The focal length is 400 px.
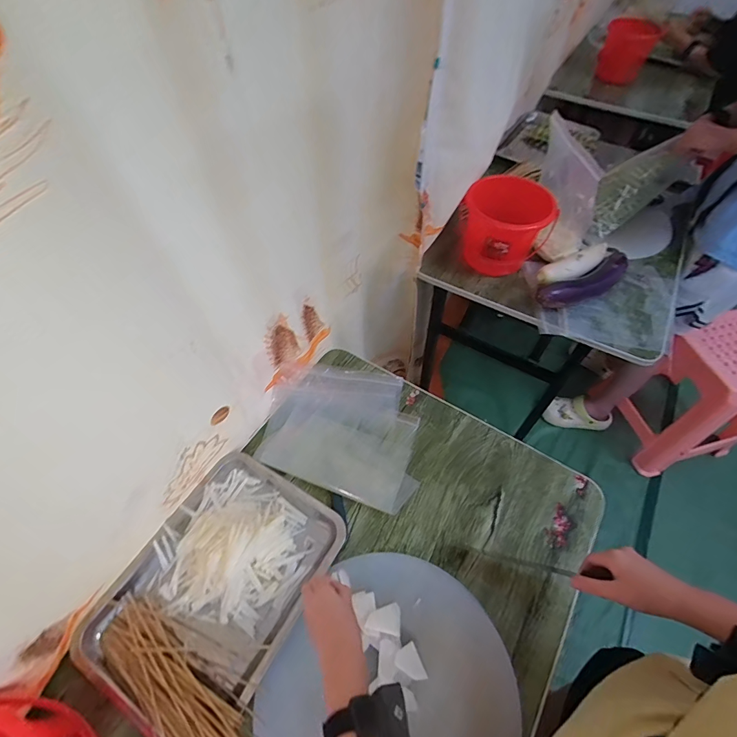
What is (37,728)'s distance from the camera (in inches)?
17.33

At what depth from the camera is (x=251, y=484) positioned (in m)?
0.703

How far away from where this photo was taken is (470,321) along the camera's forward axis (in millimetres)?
1169

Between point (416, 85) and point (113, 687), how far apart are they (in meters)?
0.999

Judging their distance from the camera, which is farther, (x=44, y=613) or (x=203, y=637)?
(x=203, y=637)

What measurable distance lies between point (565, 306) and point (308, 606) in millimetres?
805

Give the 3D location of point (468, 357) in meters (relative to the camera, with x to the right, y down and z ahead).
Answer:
(0.376, -0.040, 1.515)

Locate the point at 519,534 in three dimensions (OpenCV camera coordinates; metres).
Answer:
(0.257, 0.283, 0.684)

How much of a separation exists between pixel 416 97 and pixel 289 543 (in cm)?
76.8

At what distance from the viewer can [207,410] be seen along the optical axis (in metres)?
0.572

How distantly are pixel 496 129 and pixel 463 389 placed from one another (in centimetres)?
100.2

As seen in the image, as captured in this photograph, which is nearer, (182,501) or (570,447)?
(182,501)

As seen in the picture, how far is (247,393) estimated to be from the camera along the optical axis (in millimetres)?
668

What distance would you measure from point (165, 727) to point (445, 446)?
56.4 centimetres

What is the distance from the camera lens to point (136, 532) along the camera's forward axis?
546mm

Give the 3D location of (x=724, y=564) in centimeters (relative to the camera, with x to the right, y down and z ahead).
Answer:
(155.9, 85.9, 176.1)

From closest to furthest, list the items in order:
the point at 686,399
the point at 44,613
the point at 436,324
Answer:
the point at 44,613
the point at 436,324
the point at 686,399

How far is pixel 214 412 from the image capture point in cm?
58.2

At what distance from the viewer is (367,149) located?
774mm

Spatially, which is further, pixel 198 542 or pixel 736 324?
pixel 736 324

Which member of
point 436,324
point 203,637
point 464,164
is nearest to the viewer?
point 203,637

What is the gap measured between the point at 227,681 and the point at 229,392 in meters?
0.408

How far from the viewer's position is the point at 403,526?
0.678 m
